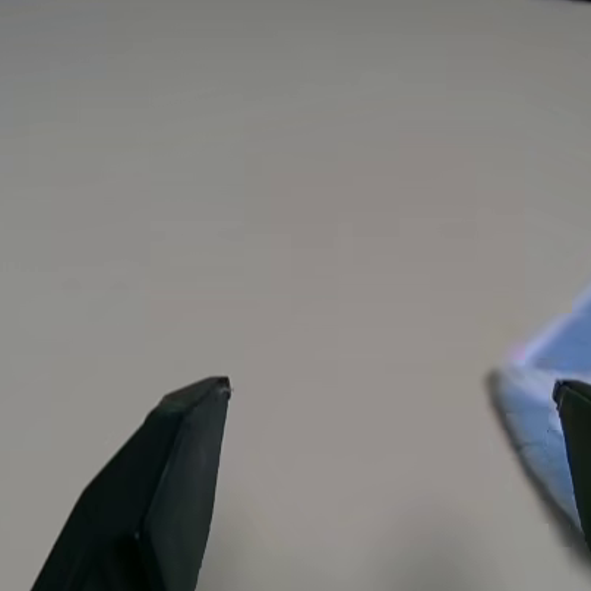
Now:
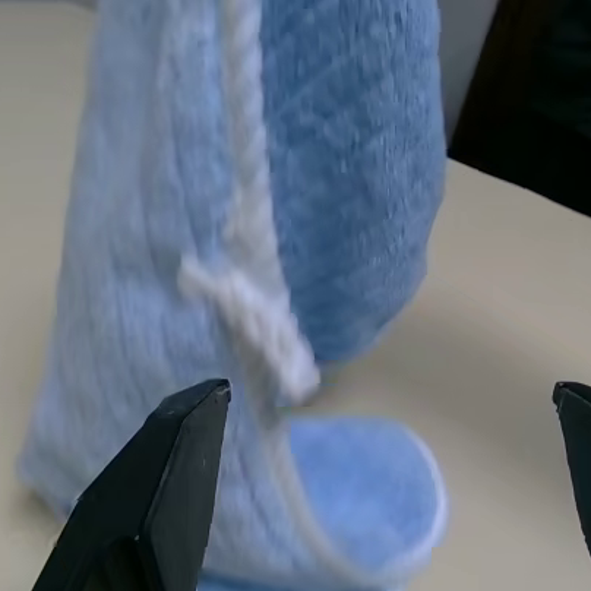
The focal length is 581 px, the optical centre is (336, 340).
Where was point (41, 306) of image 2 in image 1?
[283, 131]
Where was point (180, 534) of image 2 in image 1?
on the gripper
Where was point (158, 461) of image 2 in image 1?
on the gripper
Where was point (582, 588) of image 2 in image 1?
out of view
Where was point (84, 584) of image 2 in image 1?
on the gripper
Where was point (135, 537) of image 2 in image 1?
on the gripper
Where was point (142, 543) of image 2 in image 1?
on the gripper
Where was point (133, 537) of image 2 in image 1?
on the gripper
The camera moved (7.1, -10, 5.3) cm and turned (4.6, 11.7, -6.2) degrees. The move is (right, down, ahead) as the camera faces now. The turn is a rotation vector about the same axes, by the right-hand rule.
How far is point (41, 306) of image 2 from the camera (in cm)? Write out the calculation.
Match in image 1: (283, 131)
Lens distortion: small
With the camera's turn undone = (283, 131) rotated by (-4.6, -11.7, 6.2) degrees = (184, 165)
Disparity in x = 184 − 41 = 143 px
Pixels from centre = 184 − 336 = -152 px
Depth = (focal length × move right − pixels from centre × move ahead) / disparity = (581 × 7.1 − (-152) × 5.3) / 143 = (4125.1 − (-805.6)) / 143 = 4930.7 / 143 = 34.5 cm
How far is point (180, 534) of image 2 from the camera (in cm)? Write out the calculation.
Match in image 1: it moves with the camera, so can't triangulate
Depth ≈ 8.6 cm
